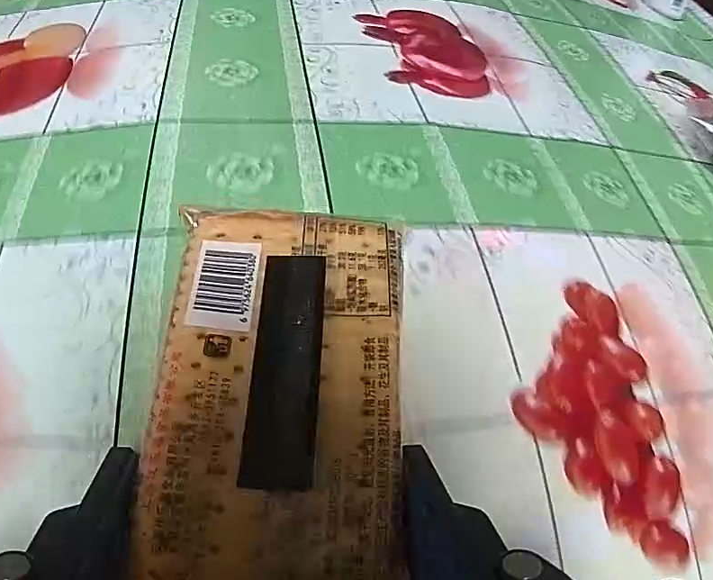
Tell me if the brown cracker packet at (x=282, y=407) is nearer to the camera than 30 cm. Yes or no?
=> Yes.
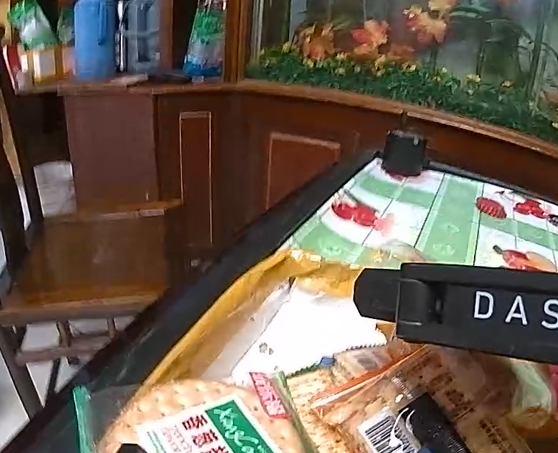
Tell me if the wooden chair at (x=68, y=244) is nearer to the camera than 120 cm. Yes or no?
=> Yes.
